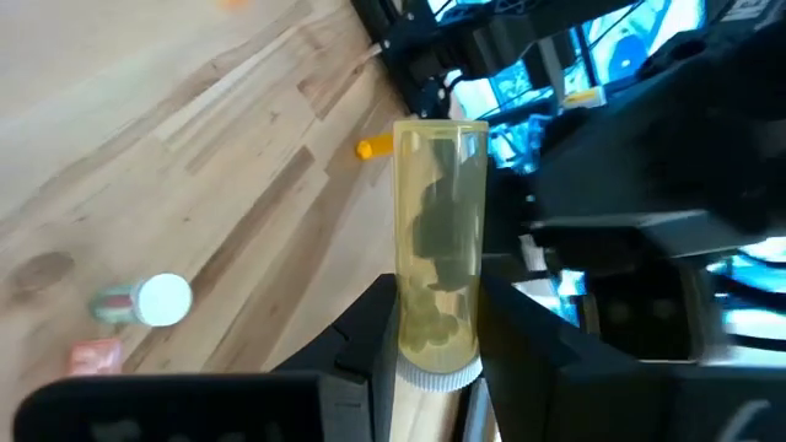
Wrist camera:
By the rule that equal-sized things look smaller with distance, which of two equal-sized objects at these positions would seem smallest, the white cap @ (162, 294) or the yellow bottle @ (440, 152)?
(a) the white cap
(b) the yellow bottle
a
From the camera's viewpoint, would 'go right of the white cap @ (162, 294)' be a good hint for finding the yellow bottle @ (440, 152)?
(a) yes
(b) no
a
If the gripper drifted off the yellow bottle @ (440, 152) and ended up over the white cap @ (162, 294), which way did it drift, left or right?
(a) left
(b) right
a
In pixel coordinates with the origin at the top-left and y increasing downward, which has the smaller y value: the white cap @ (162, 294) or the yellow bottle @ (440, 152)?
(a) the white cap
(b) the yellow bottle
b
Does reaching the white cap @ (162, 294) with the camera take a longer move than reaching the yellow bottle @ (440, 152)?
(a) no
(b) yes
b
